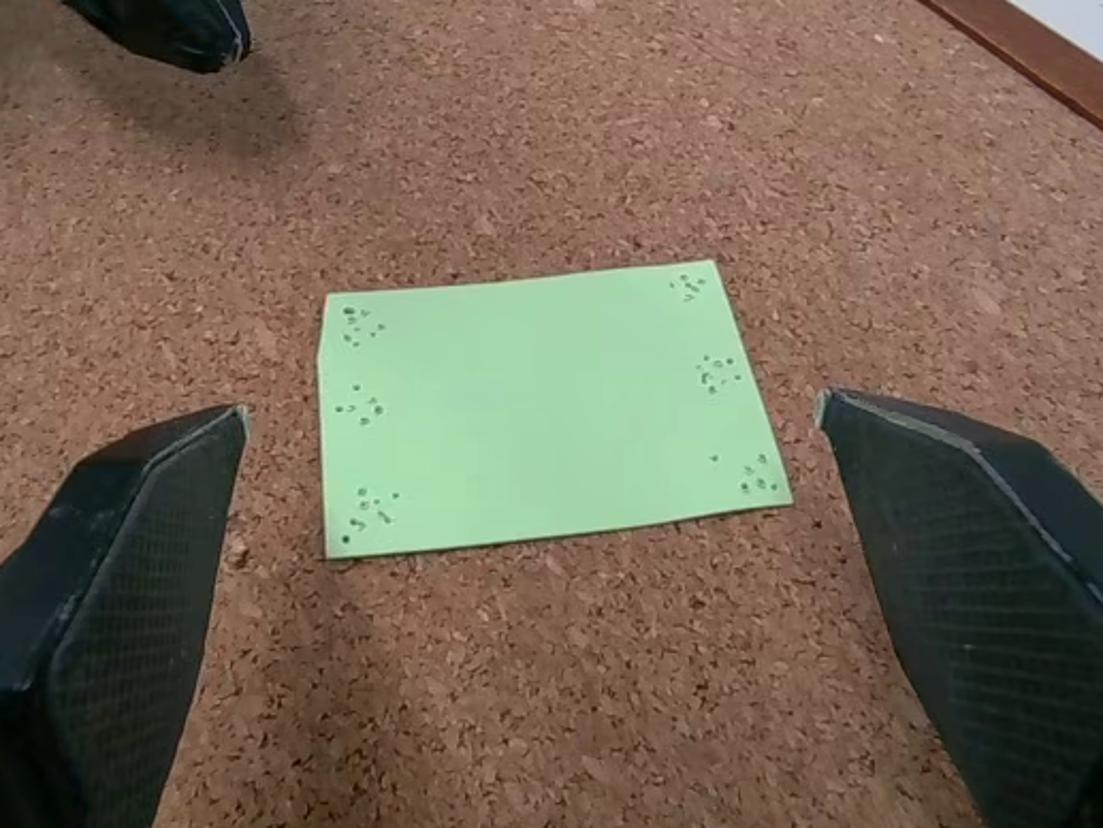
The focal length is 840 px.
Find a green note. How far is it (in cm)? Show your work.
Pixel: (585, 402)
Edge pixels: (324, 427), (755, 389)
Span in the image = √((755 - 324)² + (427 - 389)²) = 433 px
Actual span ≈ 7.4 cm
Distance = focal length · actual span / span in the image = 840 · 7.4 / 433 = 14.4 cm
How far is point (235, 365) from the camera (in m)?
0.15
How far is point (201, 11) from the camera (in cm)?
15.4
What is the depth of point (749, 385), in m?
0.14
